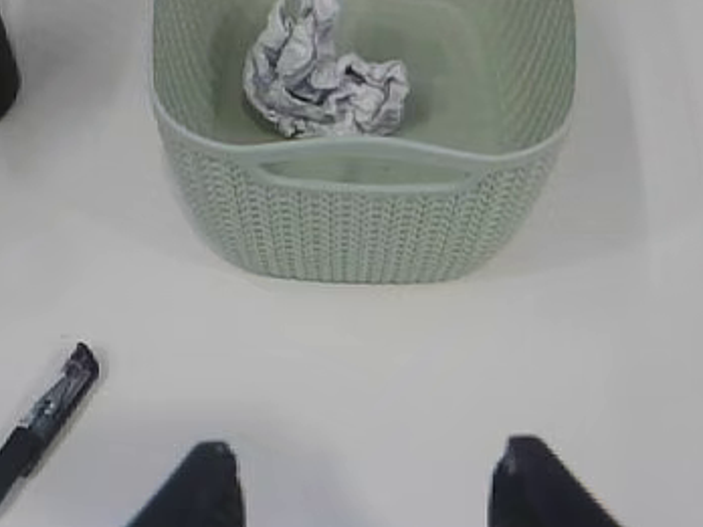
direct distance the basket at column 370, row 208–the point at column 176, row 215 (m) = 0.11
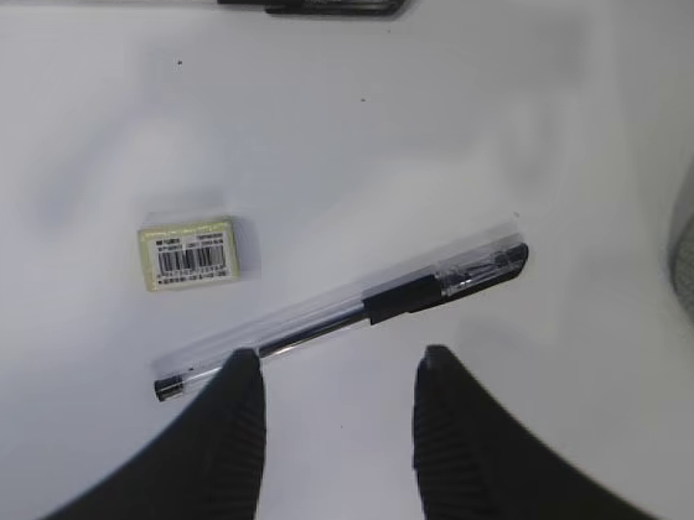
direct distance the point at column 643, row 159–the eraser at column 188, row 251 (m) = 0.18
